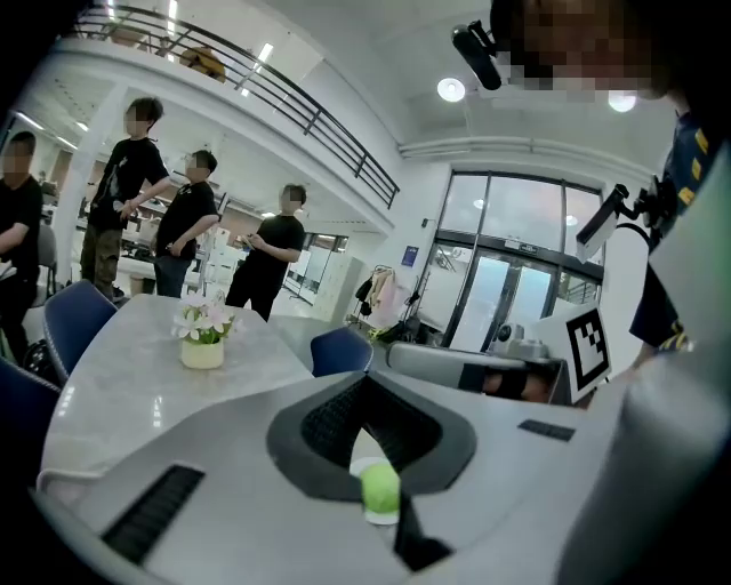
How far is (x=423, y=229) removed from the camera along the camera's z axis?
11.629 feet

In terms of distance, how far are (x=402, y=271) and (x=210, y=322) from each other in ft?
11.646

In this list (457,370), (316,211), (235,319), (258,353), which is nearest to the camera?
(457,370)

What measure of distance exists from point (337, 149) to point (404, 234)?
2.259 m

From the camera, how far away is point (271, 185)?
11.056 ft

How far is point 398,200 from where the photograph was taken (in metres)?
4.035

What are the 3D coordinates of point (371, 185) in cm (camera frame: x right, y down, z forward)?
(18.7, -229.5, 347.2)

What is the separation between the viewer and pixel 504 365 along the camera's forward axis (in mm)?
93

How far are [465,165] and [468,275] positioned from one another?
2.621 meters

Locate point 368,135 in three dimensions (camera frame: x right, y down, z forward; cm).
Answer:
(10.9, -333.1, 299.5)

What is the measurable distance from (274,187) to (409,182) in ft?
10.846

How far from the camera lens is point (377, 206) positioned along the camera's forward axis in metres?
3.574

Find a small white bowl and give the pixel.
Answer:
(366, 463)

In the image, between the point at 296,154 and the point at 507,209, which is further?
the point at 507,209

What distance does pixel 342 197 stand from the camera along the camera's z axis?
2.887m

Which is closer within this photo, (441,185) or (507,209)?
(507,209)

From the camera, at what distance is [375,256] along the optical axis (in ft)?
13.563

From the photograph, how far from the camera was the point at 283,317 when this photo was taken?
10.803 feet
